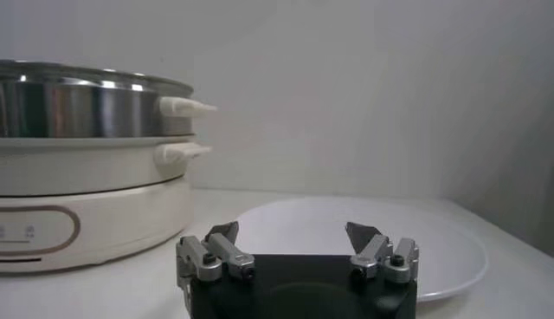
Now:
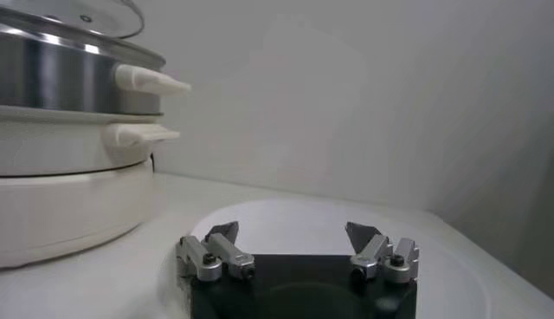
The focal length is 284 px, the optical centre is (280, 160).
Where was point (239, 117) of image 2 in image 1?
[258, 128]
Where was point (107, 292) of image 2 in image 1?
[169, 280]
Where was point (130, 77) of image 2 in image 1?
[171, 106]
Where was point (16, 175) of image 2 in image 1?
[93, 192]
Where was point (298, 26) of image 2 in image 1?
[302, 39]
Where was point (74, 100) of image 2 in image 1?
[127, 129]
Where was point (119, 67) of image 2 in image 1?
[161, 99]
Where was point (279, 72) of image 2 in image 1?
[290, 83]
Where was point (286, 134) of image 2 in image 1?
[303, 139]
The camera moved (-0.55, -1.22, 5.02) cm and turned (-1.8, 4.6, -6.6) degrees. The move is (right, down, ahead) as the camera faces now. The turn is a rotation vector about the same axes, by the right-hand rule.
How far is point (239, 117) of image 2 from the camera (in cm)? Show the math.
Same point in image 1: (258, 128)
Lens distortion: small
With the camera's turn undone = (258, 128) rotated by (1.8, -4.6, 6.6) degrees = (239, 115)
Parallax in y = 115 − 117 = -2 px, too small to triangulate
Estimated depth ≈ 63.2 cm
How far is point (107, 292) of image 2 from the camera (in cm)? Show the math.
Same point in image 1: (169, 280)
Lens distortion: small
With the camera's turn undone = (169, 280) rotated by (1.8, -4.6, 6.6) degrees = (130, 259)
Parallax in y = 259 − 292 = -33 px
Pixels from centre = 259 − 160 = 99 px
Depth = (focal length × move down − pixels from centre × move ahead) / parallax = (284 × (-1.22) − 99 × 5.02) / (-33) = (-346.48 − 496.98) / (-33) = -843.46 / (-33) = 25.6 cm
